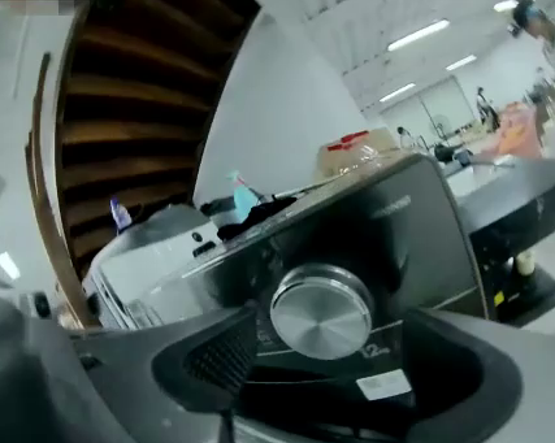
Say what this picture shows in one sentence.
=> A wrist or gripper camera looks past two dark gripper fingers at a dark appliance with a round silver knob, in a bright white room.
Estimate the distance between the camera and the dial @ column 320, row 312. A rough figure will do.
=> 4 in
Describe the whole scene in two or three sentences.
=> A dark appliance with a large silver knob sits tilted in view behind a pair of dark gripper fingers, with a brown package and other items on or behind it. A wooden staircase rises at the left against a white wall. On the right, the bright room stretches back under ceiling lights, with cluttered work surfaces and a person near the top corner.
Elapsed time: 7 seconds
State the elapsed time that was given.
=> The elapsed time given is 7 seconds.
